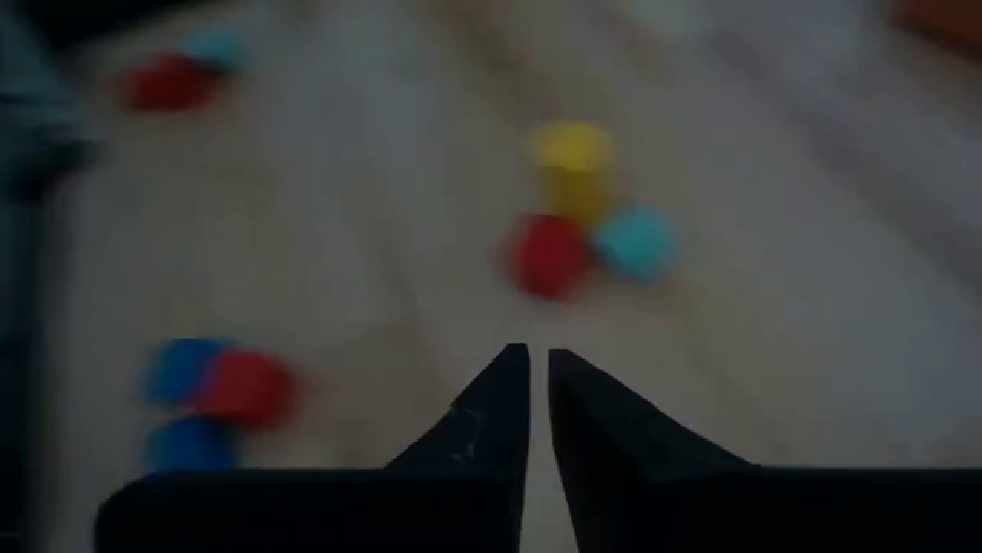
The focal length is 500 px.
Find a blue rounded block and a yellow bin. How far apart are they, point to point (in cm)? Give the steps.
Blue rounded block: at (635, 237), depth ≈ 25.0 cm
Yellow bin: at (571, 145), depth ≈ 23.0 cm
Offset across the image ≈ 5.4 cm
Depth offset = 25.0 − 23.0 = 2.0 cm
Straight-line distance = √(offset across the image² + depth offset²) = √(5.4² + 2.0²) = 5.8 cm
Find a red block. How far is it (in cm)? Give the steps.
Location: (247, 394)
Edge pixels: (206, 376), (291, 401)
Size in pixels = √((291 − 206)² + (401 − 376)²) = 89 px
Physical size ≈ 4.1 cm
Depth = focal length × physical size ÷ size in pixels = 500 × 4.1 ÷ 89 = 23.0 cm
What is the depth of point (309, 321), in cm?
27.9
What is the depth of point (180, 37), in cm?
45.2
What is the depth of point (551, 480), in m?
0.22
